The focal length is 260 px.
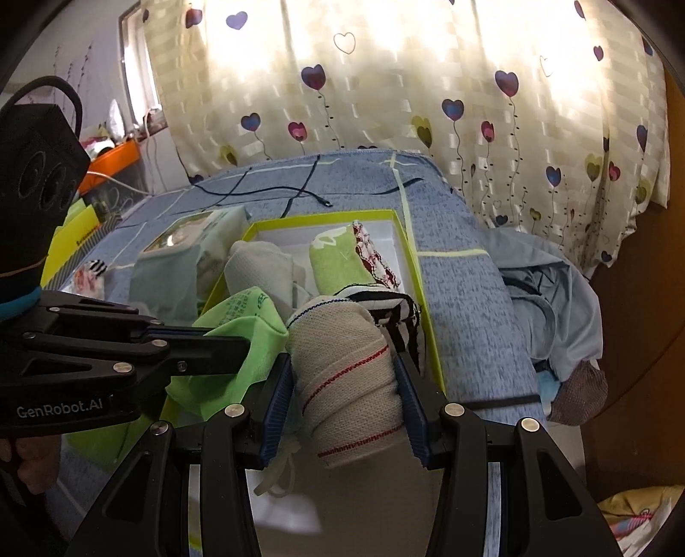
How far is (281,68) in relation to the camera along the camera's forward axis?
41.8cm

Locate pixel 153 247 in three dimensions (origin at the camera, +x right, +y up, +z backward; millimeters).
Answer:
(-170, 39, -191)

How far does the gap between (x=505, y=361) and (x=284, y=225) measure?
24.1 centimetres

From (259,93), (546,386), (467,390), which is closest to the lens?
(467,390)

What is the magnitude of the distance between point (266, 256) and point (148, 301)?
4.35 inches

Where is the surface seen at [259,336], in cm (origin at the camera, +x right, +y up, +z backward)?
(-3.8, -2.1, -11.6)

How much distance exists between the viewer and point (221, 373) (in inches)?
4.30

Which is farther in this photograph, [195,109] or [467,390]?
[195,109]

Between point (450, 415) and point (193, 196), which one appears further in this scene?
point (193, 196)

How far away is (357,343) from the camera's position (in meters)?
0.108

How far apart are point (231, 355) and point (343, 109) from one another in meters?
0.552

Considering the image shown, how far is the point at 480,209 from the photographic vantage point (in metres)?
0.575

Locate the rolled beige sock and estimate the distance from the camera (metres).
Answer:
(347, 373), 0.099 metres

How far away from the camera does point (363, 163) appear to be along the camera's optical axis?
1.483 ft

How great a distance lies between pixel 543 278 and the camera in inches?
18.60

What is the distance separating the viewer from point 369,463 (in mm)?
119

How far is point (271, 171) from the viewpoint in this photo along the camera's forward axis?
0.512 m

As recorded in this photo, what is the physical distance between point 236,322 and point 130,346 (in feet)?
0.182
